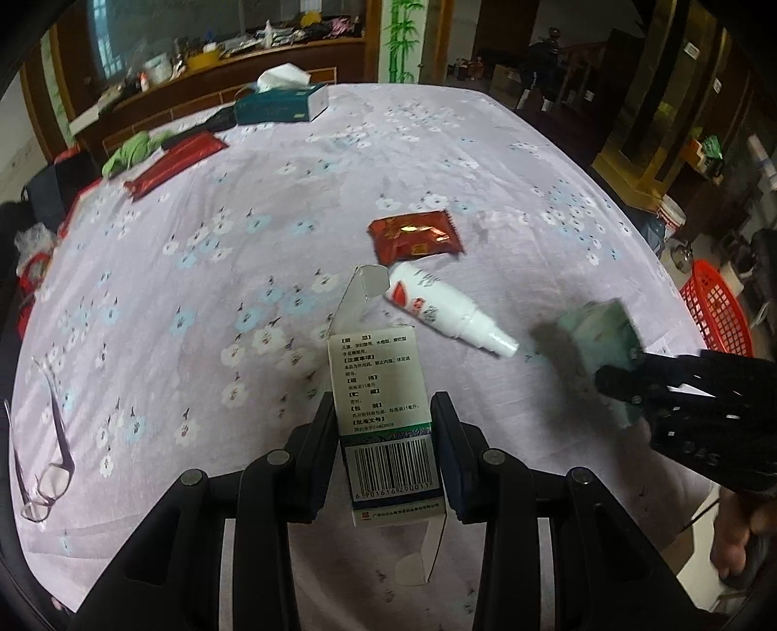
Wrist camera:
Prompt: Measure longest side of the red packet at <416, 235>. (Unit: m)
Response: 0.068 m

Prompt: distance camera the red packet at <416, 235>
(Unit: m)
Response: 0.225 m

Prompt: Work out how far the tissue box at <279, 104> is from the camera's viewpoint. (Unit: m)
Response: 0.363 m

